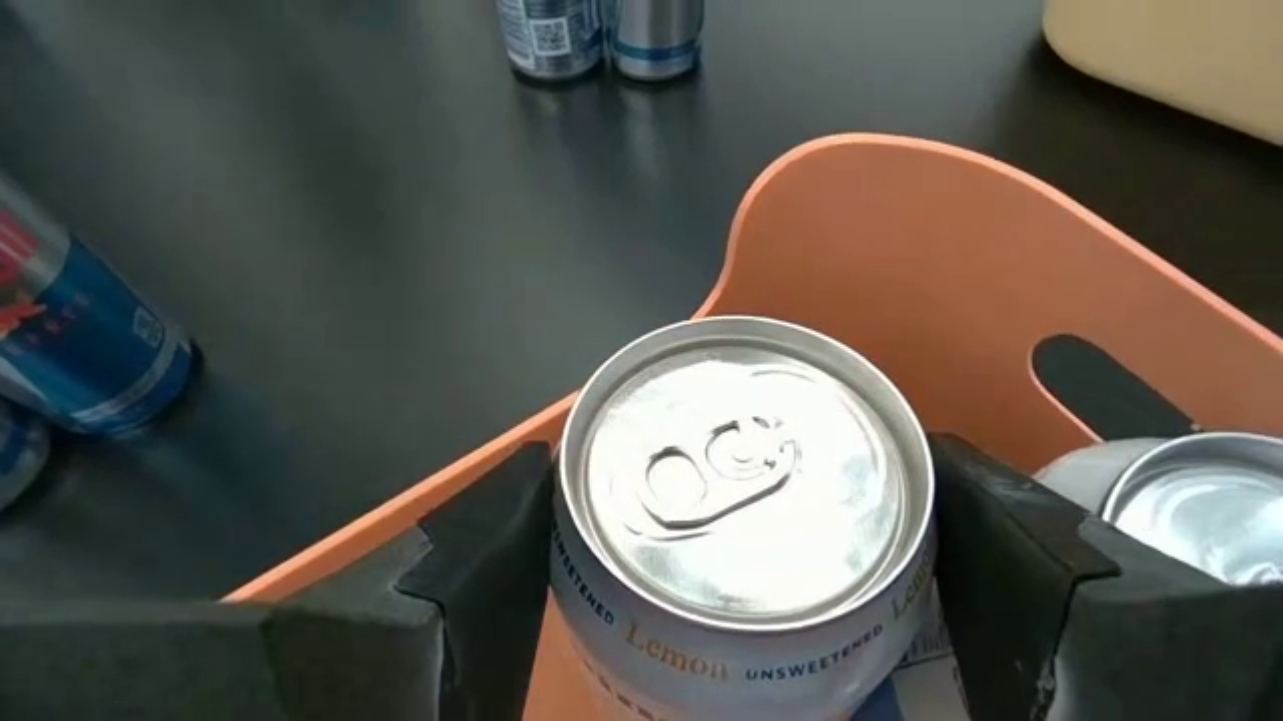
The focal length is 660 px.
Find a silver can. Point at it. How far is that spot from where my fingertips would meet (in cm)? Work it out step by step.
Where the fingertips would meet: at (714, 473), depth ≈ 10.9 cm
Silver can: at (746, 537), depth ≈ 8.5 cm
Forward = object depth - fingertip depth = 8.5 - 10.9 = -2.4 cm
Right of the fingertips ≈ 0.2 cm
Down from the fingertips ≈ 0.4 cm
Straight-line distance = √(forward² + right² + down²) = √((-2.4)² + 0.2² + 0.4²) = 2.4 cm
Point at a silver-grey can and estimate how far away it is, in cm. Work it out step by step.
Pixel: (634, 33)
Edges: (608, 40), (700, 40)
Size in the image = 700 - 608 = 92 px
True size ≈ 4.9 cm
Depth = focal length · true size / size in the image = 660 · 4.9 / 92 = 35.2 cm
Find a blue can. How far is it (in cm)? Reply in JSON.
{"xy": [95, 357], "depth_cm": 21.9}
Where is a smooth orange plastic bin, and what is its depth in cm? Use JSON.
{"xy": [911, 249], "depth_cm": 15.5}
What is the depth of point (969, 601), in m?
0.08
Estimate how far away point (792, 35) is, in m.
0.36
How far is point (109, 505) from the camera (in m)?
0.23
